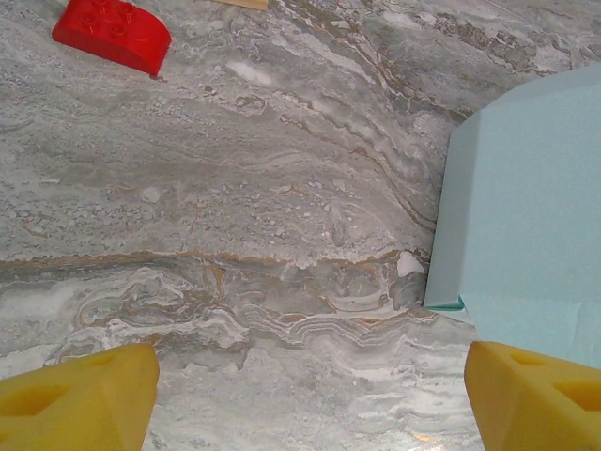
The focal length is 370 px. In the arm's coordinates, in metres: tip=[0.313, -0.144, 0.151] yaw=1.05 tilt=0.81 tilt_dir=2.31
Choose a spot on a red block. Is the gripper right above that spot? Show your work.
Red block: pixel (111, 34)
Spot straight below the gripper: (239, 354)
Error right in the image ≈ -0.092 m
Error up in the image ≈ 0.183 m
Image right, in the arm's axes = (cos(yaw), sin(yaw)) = (cos(1.05), sin(1.05)) = (0.498, 0.867)
Image up, in the arm's axes = (-sin(yaw), cos(yaw)) = (-0.867, 0.498)
Move = error right × image right + error up × image up = -0.092 × (0.498, 0.867) + 0.183 × (-0.867, 0.498) = (-0.204, 0.011) m
Target = tip + move = (0.313, -0.144) + (-0.204, 0.011) = (0.109, -0.133) m
Length of the move = √((-0.204)² + 0.011²) = 0.204 m
Lined up (within 0.02 m)? 0.204 ≥ 0.02, so no
